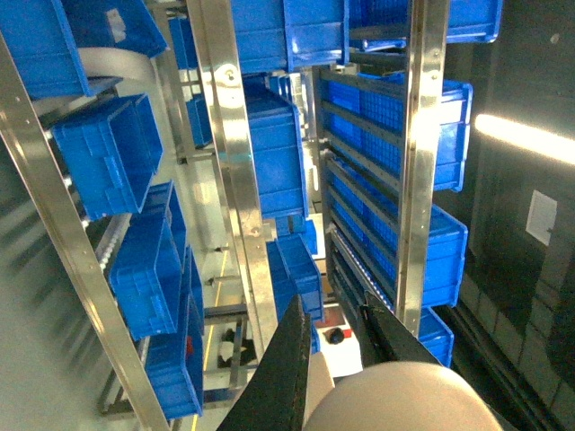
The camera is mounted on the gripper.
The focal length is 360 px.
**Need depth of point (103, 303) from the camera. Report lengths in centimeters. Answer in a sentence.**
Along the camera's viewing axis, point (103, 303) is 118.9 centimeters out.

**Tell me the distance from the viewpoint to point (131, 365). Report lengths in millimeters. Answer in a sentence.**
In this image, the depth of point (131, 365) is roughly 1306 millimeters.

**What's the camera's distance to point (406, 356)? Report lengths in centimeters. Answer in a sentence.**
The camera is separated from point (406, 356) by 7.2 centimeters.

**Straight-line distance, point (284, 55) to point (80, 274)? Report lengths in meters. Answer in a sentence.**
The straight-line distance between point (284, 55) and point (80, 274) is 0.944 meters.

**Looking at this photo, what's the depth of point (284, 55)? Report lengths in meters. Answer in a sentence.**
In camera coordinates, point (284, 55) has a depth of 1.125 meters.

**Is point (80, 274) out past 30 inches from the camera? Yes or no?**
yes

